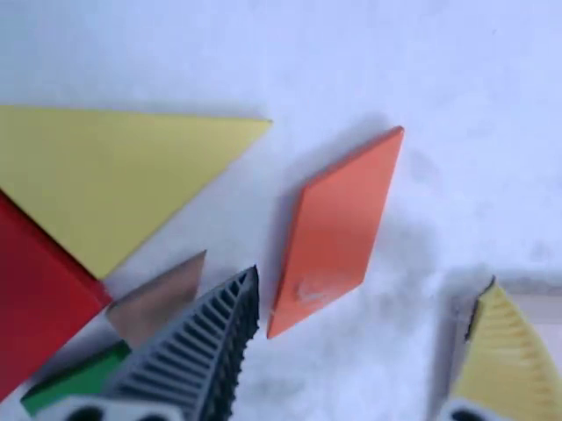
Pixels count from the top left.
Check whether the distance from the camera to the spot at pixel (x=151, y=147) is below 0.25m.
yes

Tell me the distance from the camera to the large yellow triangle near (x=104, y=176). Give it in metres. Just the number.
0.112

I'd like the distance from the camera to the orange parallelogram near (x=338, y=227). Give it in metres. Just the number.
0.122

How far into the scene is the spot at pixel (x=491, y=272), counting from the camera? Give it in metres. Just the number.
0.133

For this image, determine the depth of the spot at pixel (x=111, y=224). Give it in metres. Just the number.
0.115

